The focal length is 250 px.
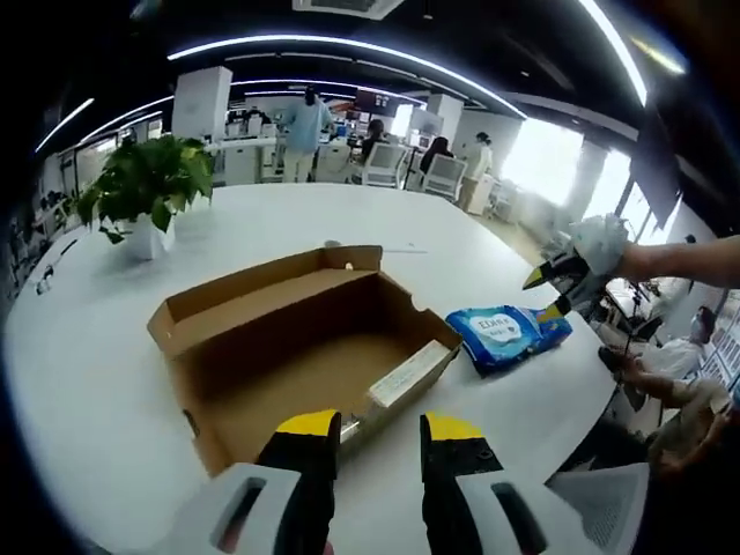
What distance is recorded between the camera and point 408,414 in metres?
0.280

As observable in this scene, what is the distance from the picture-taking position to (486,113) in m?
3.819

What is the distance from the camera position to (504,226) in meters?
3.596

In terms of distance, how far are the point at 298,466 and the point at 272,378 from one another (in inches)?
9.53

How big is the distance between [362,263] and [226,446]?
315 millimetres

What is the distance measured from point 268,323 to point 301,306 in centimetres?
4.3

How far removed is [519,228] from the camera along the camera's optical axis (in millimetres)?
3777

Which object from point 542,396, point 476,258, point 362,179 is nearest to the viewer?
point 542,396

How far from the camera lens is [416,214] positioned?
2.782 ft

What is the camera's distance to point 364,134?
251.9cm

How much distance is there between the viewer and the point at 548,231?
3404 millimetres

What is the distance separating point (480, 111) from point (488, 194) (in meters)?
2.739

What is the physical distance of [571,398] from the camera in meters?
0.333

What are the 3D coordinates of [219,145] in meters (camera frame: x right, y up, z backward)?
(-2.066, 1.993, -2.097)

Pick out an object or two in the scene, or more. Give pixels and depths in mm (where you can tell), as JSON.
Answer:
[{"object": "blue wipes pack", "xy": [500, 335], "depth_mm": 362}, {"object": "white table", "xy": [104, 382]}, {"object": "potted plant", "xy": [148, 191]}, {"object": "brown cardboard shoe box", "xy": [303, 347], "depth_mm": 317}, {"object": "white strip", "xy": [407, 375], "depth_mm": 250}]

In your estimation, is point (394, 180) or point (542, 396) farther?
point (394, 180)

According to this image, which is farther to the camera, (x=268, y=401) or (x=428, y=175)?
(x=428, y=175)

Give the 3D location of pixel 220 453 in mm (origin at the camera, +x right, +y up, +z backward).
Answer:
(-150, -142, -156)
